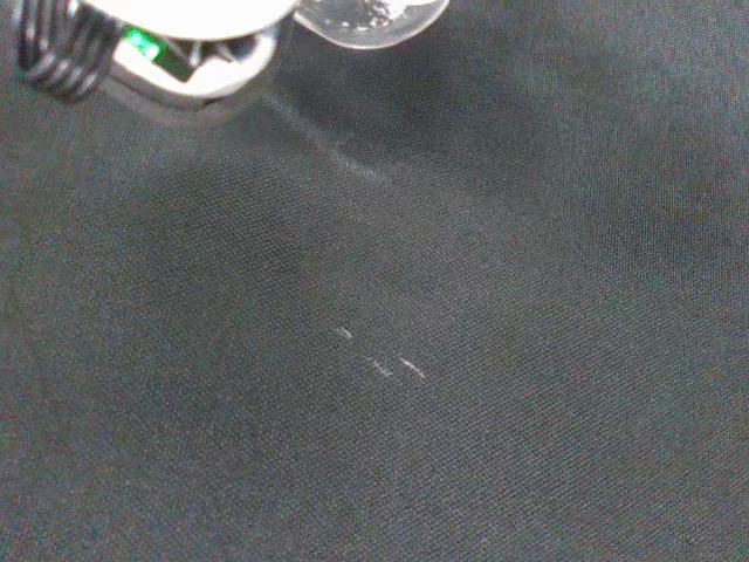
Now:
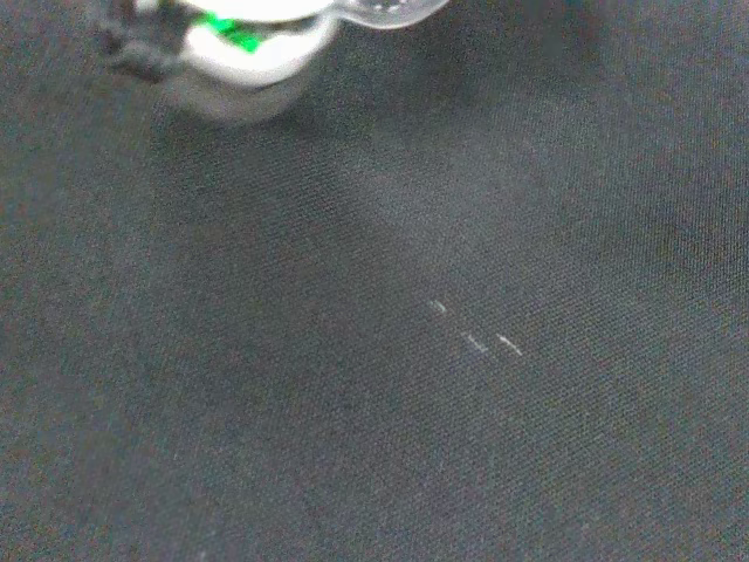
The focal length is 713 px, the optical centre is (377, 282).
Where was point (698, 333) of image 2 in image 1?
[591, 351]
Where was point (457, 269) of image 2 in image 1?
[362, 297]
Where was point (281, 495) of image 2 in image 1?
[188, 525]
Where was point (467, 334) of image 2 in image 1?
[372, 359]
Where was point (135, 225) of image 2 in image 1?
[40, 262]
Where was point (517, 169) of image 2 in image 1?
[421, 198]
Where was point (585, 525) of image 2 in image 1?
[484, 539]
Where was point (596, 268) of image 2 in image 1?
[495, 292]
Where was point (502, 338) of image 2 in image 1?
[406, 362]
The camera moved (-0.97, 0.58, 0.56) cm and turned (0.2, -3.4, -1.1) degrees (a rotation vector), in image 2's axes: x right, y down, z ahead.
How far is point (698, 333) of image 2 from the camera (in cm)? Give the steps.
Match in image 1: (591, 351)
Lens distortion: small
With the camera's turn undone = (591, 351) rotated by (-0.2, 3.4, 1.1) degrees = (637, 360)
Disparity in x = 637 − 698 = -61 px
Pixels from centre = 637 − 377 = 260 px
Depth = (focal length × move right − pixels from centre × move ahead) ÷ disparity = (713 × (-0.97) − 260 × 0.56) ÷ (-61) = (-691.61 − 145.6) ÷ (-61) = -837.21 ÷ (-61) = 13.7 cm
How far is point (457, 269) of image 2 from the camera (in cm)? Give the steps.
Match in image 1: (362, 297)
Lens distortion: small
With the camera's turn undone = (362, 297) rotated by (-0.2, 3.4, 1.1) degrees = (404, 300)
Disparity in x = 404 − 457 = -53 px
Pixels from centre = 404 − 377 = 27 px
Depth = (focal length × move right − pixels from centre × move ahead) ÷ disparity = (713 × (-0.97) − 27 × 0.56) ÷ (-53) = (-691.61 − 15.12) ÷ (-53) = -706.73 ÷ (-53) = 13.3 cm
